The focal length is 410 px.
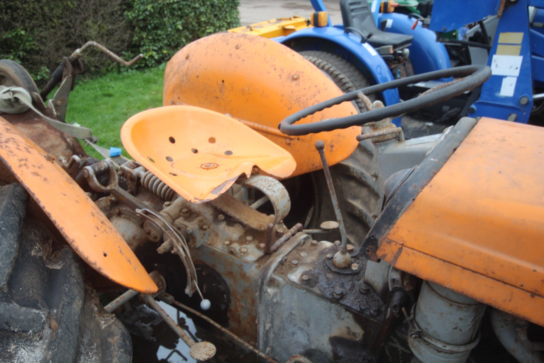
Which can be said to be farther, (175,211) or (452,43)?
(452,43)

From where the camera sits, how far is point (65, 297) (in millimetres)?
919

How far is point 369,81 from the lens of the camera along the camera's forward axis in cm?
280

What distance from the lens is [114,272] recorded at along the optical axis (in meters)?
0.98

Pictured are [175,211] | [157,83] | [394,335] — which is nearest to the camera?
[394,335]

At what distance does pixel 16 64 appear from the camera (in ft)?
6.59

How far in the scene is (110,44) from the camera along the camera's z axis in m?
5.59

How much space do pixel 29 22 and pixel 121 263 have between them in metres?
5.00

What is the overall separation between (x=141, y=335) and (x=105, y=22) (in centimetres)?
492

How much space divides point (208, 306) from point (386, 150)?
0.76 meters

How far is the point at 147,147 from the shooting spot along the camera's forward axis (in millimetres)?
1354

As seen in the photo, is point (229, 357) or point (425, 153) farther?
point (229, 357)

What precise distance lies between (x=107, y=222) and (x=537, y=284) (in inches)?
40.4

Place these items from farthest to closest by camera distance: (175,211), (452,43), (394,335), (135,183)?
(452,43)
(135,183)
(175,211)
(394,335)

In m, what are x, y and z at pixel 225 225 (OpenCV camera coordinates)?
(-0.16, 0.15, 1.38)

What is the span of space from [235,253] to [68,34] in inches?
200

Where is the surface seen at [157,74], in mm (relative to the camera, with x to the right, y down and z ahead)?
(-1584, -1479, 5680)

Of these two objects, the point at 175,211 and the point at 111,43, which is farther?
the point at 111,43

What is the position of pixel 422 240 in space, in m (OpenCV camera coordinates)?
(0.29, 0.11, 0.78)

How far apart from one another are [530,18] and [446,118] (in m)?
0.84

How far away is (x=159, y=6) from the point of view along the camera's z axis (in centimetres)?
568

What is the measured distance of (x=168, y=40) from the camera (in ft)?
19.4

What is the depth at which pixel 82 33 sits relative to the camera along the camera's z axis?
17.3 feet
